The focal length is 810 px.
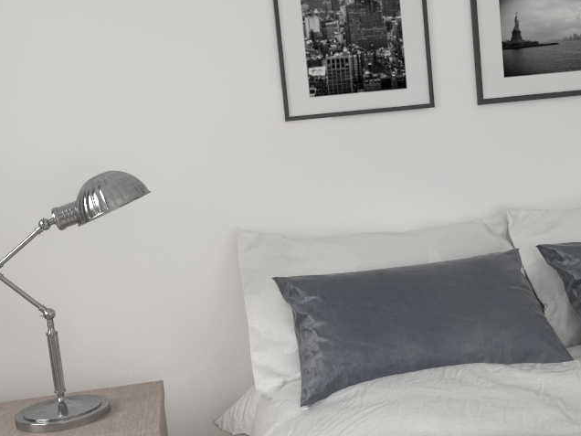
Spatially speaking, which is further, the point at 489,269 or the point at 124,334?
the point at 124,334

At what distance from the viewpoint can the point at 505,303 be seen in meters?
2.39

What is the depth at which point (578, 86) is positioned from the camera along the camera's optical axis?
3014 millimetres

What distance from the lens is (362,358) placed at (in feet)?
7.43

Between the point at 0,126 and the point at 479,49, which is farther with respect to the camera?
the point at 479,49

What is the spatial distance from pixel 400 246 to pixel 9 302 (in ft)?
4.43

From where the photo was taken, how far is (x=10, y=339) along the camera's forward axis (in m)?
2.79

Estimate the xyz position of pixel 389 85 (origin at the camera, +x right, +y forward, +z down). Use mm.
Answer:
(354, 2916, -472)

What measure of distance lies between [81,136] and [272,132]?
654 millimetres

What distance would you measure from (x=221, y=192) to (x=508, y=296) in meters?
1.05

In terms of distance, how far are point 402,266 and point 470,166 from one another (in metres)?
0.62

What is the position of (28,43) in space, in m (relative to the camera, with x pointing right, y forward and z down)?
(-0.87, 2.75, -0.58)

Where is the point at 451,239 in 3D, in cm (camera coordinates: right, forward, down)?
(55, 274, 7)

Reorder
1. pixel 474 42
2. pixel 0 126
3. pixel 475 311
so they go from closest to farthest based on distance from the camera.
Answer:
1. pixel 475 311
2. pixel 0 126
3. pixel 474 42

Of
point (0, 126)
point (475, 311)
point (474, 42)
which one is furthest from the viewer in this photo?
point (474, 42)

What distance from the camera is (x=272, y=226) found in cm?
290

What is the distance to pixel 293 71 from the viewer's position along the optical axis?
9.41ft

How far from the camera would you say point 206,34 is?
282 centimetres

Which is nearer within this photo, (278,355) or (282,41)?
(278,355)

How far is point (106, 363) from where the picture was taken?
9.33 feet

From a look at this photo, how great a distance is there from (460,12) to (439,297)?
44.5 inches

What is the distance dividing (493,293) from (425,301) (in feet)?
0.70

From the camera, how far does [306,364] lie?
7.61 feet
